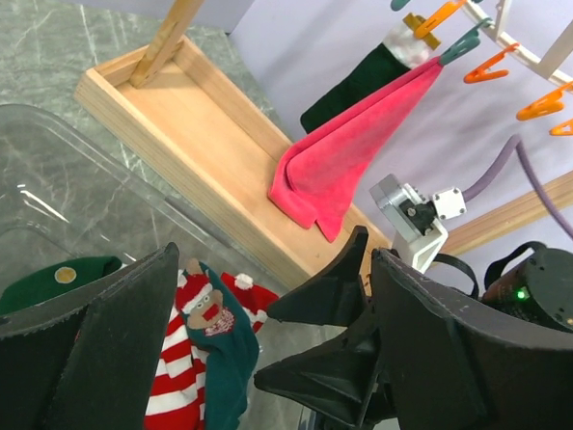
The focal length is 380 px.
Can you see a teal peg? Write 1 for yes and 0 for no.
1
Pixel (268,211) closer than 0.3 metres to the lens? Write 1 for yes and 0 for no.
0
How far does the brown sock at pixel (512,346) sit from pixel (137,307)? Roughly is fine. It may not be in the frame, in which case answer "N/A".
N/A
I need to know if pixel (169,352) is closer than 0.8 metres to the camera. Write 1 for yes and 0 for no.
1
